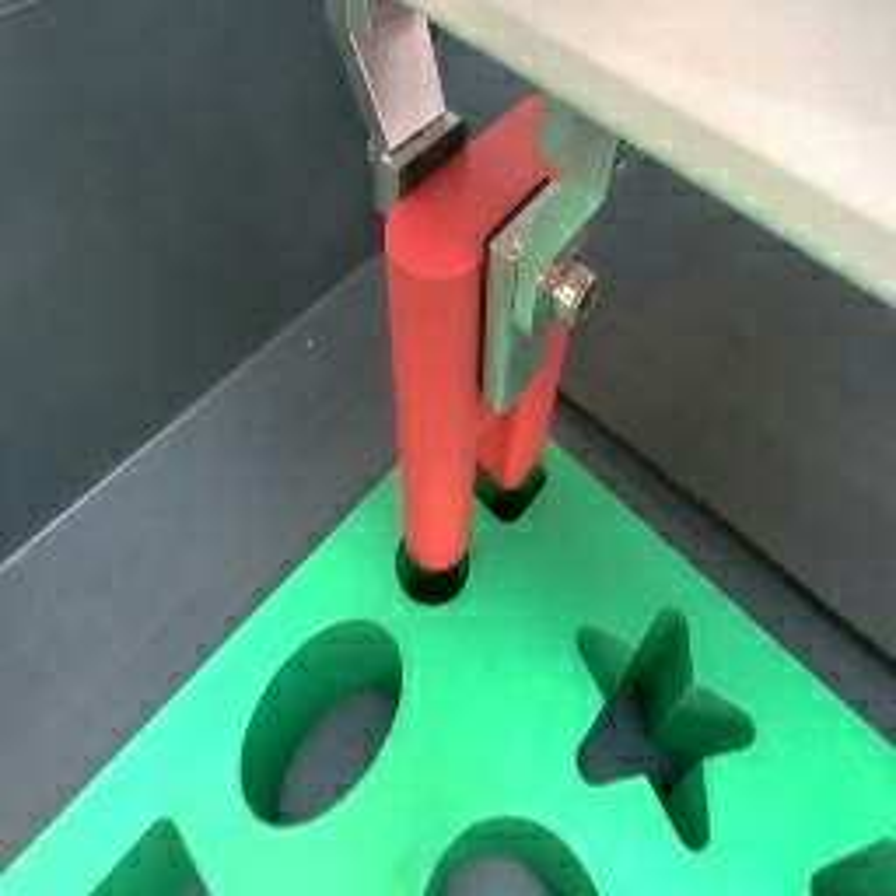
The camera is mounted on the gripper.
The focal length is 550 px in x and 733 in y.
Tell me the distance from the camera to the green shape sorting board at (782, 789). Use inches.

~6.3 inches

